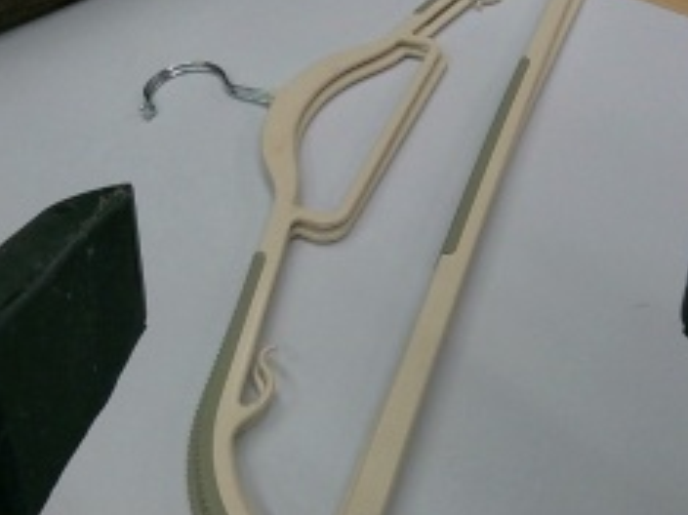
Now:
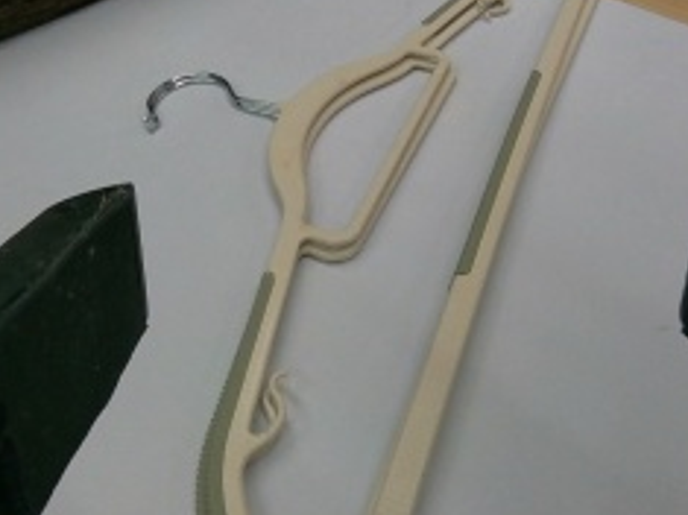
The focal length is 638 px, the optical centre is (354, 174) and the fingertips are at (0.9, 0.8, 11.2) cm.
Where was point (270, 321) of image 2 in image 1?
[261, 298]
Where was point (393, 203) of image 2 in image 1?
[383, 186]
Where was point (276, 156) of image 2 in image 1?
[269, 141]
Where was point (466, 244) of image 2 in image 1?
[452, 225]
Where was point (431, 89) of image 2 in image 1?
[422, 76]
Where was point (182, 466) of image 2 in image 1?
[175, 436]
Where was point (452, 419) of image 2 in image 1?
[435, 394]
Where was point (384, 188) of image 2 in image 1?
[374, 172]
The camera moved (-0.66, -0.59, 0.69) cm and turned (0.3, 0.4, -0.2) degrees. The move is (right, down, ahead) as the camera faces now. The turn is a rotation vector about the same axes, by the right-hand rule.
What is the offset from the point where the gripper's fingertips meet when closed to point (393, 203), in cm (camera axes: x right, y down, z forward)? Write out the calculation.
Match in image 1: (383, 186)
Lens distortion: small
Corrected for the turn = (383, 186) rotated by (-0.3, -0.4, 0.2) degrees = (378, 189)
Parallax in x = 378 - 393 = -15 px
Pixels from centre = 378 - 354 = 24 px
Depth = (focal length × move right - pixels from centre × move ahead) / parallax = (638 × (-0.66) - 24 × 0.69) / (-15) = (-421.08 - 16.56) / (-15) = -437.64 / (-15) = 29.2 cm
Right of the camera = (x - centre x) × depth / focal length = (393 - 354) × 29.2 / 638 = 1.8 cm
Down from the camera = (y - centre y) × depth / focal length = (203 - 174) × 29.2 / 638 = 1.3 cm
Offset = (right, down, depth) - fingertips = (1.8, 1.3, 29.2) - (0.9, 0.8, 11.2) = (0.9, 0.5, 18.0) cm
Would closing now pinch that exact spot? no
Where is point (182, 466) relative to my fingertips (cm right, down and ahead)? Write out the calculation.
Match in image 1: (175, 436)
Lens distortion: small
Corrected for the turn = (175, 436) rotated by (-0.3, -0.4, 0.2) degrees = (169, 440)
Parallax in y = 440 - 466 = -26 px
Pixels from centre = 440 - 174 = 266 px
Depth = (focal length × move down - pixels from centre × move ahead) / parallax = (638 × (-0.59) - 266 × 0.69) / (-26) = (-376.42 - 183.54) / (-26) = -559.96 / (-26) = 21.5 cm
Right of the camera = (x - centre x) × depth / focal length = (182 - 354) × 21.5 / 638 = -5.8 cm
Down from the camera = (y - centre y) × depth / focal length = (466 - 174) × 21.5 / 638 = 9.8 cm
Offset = (right, down, depth) - fingertips = (-5.8, 9.8, 21.5) - (0.9, 0.8, 11.2) = (-6.7, 9.0, 10.3) cm
Would closing now pinch that exact spot? no
